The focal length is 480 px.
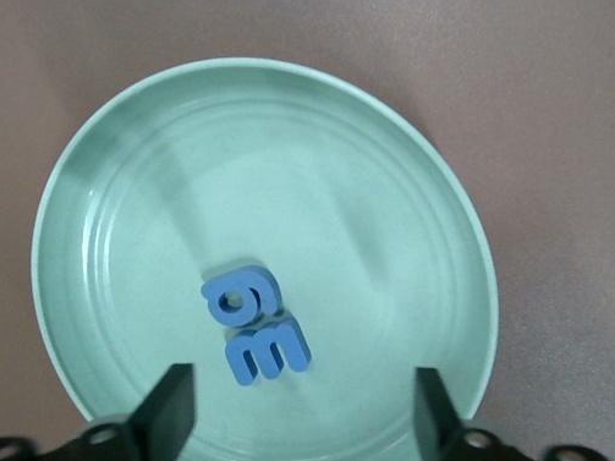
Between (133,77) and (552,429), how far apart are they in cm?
24.4

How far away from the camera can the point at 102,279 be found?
0.230 metres

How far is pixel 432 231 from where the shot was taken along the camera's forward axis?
0.190 meters

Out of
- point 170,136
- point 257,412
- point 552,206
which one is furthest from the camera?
point 257,412

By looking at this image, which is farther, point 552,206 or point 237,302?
point 237,302

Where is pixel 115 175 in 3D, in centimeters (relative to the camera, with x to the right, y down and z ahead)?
(-8.5, -2.4, 21.4)

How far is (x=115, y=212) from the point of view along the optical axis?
0.221m

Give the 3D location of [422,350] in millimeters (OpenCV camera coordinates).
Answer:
(50, 52, 205)

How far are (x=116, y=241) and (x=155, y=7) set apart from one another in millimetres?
106

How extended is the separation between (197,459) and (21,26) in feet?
0.717

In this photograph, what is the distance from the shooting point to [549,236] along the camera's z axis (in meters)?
0.188

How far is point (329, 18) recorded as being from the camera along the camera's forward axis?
0.188 metres

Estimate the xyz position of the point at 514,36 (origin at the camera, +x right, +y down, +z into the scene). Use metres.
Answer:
(0.079, -0.074, 0.174)

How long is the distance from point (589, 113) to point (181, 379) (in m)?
0.174

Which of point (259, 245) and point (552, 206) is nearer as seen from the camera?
point (552, 206)

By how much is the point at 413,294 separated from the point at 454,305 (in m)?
0.017

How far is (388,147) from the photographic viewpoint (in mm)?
183

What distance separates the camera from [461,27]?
0.582ft

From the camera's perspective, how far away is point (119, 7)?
0.207 meters

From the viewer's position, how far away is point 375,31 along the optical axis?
185 mm

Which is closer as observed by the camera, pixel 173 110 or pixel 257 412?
pixel 173 110

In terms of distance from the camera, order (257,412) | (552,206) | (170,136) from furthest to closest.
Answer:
(257,412)
(170,136)
(552,206)

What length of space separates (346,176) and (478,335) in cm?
8.2
